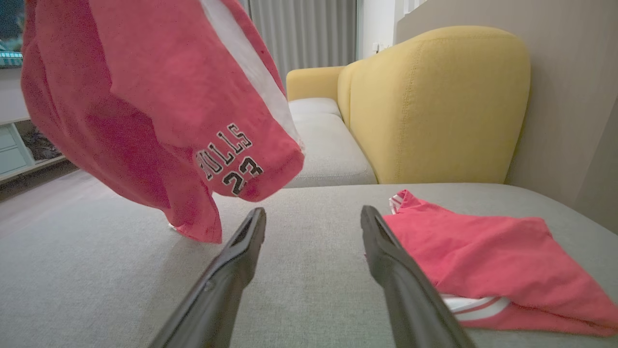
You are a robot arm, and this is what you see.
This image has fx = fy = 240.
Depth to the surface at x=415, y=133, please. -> 57.2 centimeters
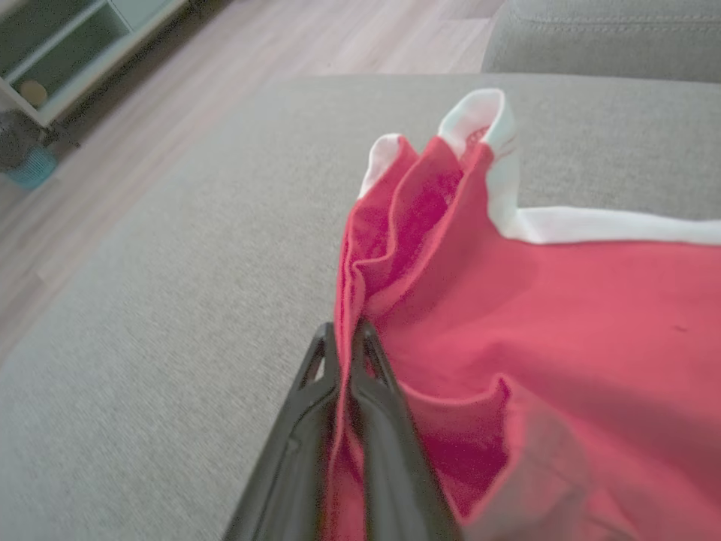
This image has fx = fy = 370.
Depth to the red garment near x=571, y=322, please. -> 13.6 centimeters
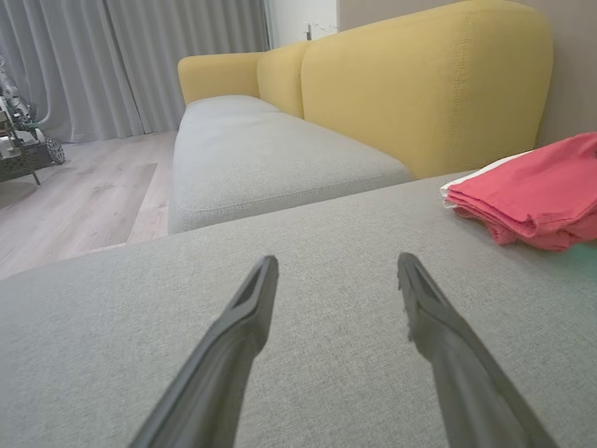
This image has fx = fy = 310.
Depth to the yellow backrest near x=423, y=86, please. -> 67.4 centimeters
